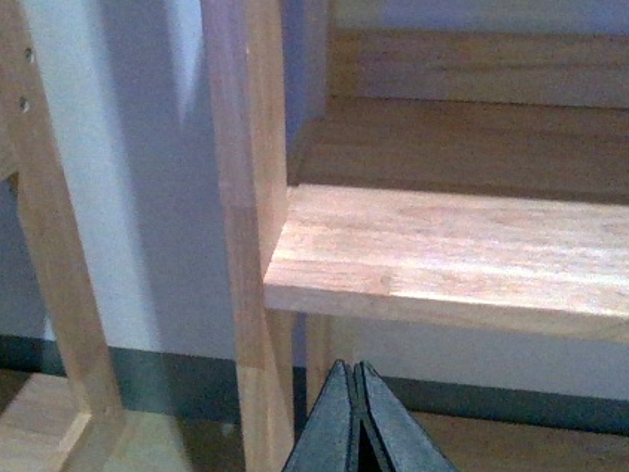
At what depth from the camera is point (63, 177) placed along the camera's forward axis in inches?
24.70

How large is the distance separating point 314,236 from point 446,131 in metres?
0.19

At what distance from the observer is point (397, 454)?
0.07 meters

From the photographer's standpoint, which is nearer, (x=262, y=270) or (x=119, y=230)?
(x=262, y=270)

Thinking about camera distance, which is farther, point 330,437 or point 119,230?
point 119,230

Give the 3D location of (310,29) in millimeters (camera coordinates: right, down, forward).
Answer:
(-4, -162, 469)

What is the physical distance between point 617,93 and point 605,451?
1.427 ft

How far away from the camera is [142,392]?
833mm

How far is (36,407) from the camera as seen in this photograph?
30.26 inches

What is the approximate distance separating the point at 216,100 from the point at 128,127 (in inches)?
15.47

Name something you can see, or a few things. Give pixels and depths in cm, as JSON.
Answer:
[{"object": "bare wooden shelf board", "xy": [522, 252], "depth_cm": 32.4}]

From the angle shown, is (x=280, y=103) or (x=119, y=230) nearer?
(x=280, y=103)

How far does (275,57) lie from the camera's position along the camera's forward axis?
0.29 metres

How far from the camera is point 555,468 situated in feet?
2.25

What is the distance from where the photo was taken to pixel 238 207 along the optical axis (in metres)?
0.28

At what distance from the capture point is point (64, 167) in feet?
2.14

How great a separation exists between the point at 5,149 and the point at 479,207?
42.4 cm

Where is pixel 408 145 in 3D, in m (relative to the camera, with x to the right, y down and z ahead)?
(0.070, -0.068, 0.451)
